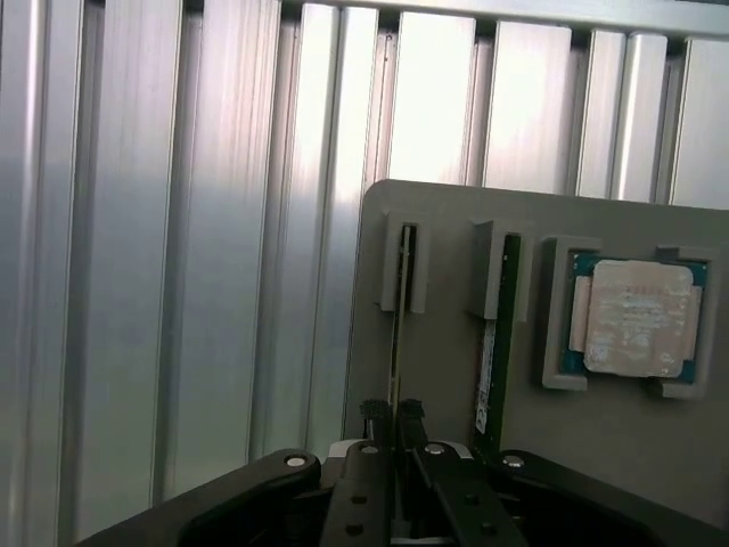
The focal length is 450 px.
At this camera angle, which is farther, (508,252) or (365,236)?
(365,236)

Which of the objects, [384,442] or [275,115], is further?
[275,115]

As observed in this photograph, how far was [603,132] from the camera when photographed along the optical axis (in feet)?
0.61

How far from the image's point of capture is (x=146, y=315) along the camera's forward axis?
18.5cm

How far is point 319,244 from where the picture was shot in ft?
0.61

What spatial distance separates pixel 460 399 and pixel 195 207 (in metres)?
0.13

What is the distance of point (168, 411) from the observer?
0.614 ft

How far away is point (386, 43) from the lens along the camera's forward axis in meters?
0.18

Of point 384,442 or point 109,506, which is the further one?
point 109,506

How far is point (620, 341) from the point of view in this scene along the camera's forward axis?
16.7cm

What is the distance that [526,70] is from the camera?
18.3cm

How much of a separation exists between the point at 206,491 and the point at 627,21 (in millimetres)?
224

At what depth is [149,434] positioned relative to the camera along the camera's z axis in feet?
0.61

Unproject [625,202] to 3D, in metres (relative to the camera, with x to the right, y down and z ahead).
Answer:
(0.105, -0.031, 0.178)

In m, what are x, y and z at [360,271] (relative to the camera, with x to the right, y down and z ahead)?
(-0.001, -0.003, 0.182)

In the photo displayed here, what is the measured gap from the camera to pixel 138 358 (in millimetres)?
185

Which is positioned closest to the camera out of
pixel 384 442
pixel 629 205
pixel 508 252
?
pixel 384 442

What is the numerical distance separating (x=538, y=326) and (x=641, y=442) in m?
0.07

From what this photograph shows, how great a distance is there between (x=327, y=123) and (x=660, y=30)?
143mm

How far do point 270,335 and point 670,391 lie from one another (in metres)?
0.16

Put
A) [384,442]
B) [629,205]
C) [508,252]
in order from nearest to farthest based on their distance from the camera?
[384,442]
[508,252]
[629,205]

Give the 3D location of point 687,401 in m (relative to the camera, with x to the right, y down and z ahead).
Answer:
(0.132, 0.050, 0.181)

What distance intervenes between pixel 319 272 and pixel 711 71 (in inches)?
7.17
